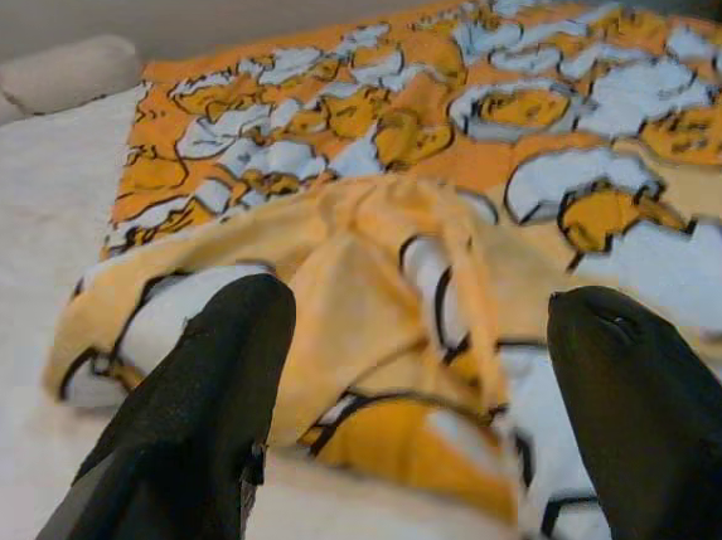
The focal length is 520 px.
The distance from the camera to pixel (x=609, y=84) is 63 cm.
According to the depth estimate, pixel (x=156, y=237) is 54 cm from the camera.
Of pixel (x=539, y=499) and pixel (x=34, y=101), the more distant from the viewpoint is pixel (x=34, y=101).
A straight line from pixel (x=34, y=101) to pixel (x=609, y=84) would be 108 cm long.
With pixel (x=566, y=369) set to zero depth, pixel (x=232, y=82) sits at 86 cm.
